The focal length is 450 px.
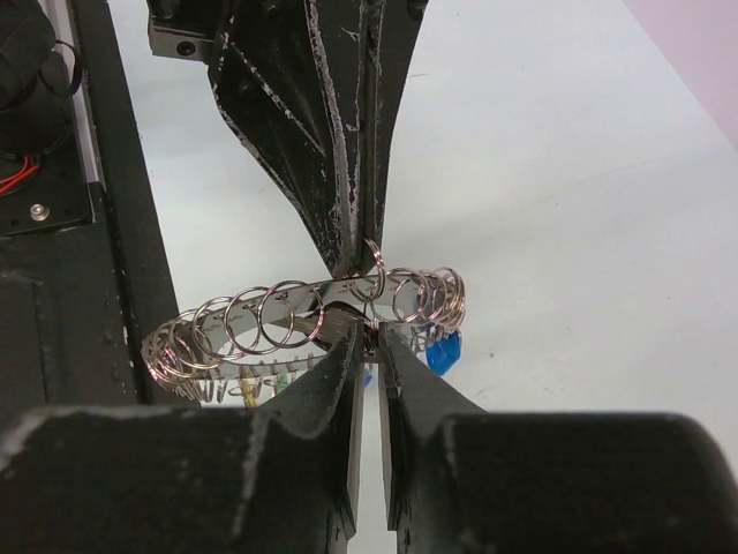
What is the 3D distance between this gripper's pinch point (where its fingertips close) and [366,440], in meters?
0.244

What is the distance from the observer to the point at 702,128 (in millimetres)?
586

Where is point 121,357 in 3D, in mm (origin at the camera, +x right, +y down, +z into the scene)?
(-200, 61, 353)

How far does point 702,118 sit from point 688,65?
0.272 ft

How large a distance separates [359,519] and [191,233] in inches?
11.06

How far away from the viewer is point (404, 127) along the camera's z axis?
1.646ft

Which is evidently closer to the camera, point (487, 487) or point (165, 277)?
point (487, 487)

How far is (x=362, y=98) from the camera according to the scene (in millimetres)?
132

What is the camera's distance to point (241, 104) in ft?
0.516

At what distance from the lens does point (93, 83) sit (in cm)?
45.8

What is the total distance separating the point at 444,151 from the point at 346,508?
0.459 m

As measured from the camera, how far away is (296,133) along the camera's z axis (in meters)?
0.146

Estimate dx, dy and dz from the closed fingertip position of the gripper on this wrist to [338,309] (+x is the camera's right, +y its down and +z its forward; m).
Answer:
(-0.012, -0.006, 0.014)

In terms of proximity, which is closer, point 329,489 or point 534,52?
point 329,489

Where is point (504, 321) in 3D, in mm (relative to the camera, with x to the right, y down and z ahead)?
(124, 40, 430)

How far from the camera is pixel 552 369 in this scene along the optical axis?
419 mm

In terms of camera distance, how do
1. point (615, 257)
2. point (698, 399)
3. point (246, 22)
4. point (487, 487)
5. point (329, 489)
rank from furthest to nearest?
point (615, 257), point (698, 399), point (246, 22), point (329, 489), point (487, 487)

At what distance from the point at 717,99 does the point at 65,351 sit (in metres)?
0.794

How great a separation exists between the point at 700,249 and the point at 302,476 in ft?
1.950

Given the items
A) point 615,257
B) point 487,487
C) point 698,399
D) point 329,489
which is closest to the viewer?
point 487,487

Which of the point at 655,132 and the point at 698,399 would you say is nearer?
the point at 698,399

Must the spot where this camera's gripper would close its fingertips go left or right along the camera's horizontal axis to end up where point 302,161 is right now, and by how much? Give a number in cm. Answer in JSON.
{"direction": "left", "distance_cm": 2.2}

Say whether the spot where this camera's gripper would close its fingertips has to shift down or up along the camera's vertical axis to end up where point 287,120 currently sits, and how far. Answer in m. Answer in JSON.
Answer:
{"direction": "up", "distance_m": 0.069}

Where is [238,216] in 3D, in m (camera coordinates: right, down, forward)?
(-0.127, -0.059, 0.422)

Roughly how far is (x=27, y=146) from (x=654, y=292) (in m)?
0.611

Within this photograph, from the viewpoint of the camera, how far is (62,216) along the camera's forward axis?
38.2 cm

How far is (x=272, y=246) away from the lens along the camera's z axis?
0.416 meters
